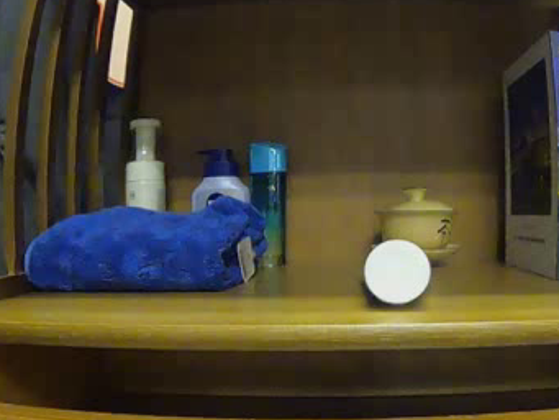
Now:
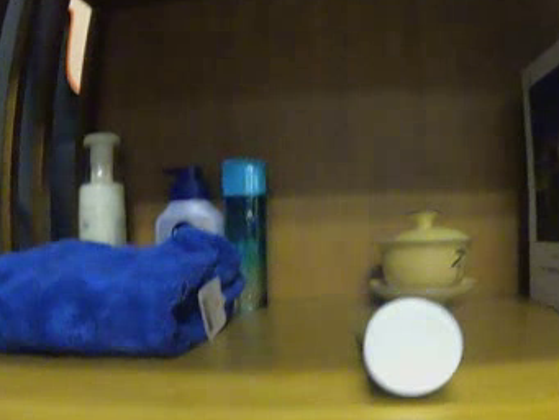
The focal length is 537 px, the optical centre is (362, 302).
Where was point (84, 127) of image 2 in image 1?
[129, 113]
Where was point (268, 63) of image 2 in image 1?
[287, 61]
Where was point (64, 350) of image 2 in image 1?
[131, 286]
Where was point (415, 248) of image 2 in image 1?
[408, 216]
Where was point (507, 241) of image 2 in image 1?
[487, 215]
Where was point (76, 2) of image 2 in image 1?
[122, 6]
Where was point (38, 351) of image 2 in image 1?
[108, 288]
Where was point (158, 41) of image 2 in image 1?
[192, 40]
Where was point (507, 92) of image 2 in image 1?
[490, 90]
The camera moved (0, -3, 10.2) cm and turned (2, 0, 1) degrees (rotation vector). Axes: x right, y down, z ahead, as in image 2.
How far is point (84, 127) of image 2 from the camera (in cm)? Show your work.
In image 1: (129, 113)
Lens distortion: too large to triangulate
Estimated depth ≈ 47.8 cm
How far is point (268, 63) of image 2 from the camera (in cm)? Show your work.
In image 1: (287, 61)
Lens distortion: too large to triangulate
Estimated depth ≈ 50.8 cm
